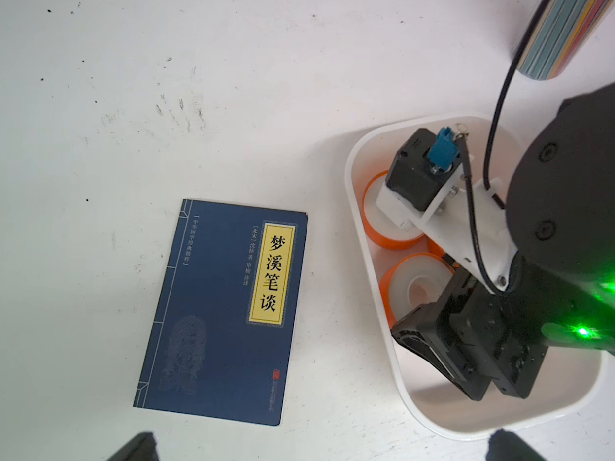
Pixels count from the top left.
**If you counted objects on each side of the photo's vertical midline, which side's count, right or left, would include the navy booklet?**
left

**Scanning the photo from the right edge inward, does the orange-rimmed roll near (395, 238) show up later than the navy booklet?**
no

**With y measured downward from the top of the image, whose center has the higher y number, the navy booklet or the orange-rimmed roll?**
the navy booklet

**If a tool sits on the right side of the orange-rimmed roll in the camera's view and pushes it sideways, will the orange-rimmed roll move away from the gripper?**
no

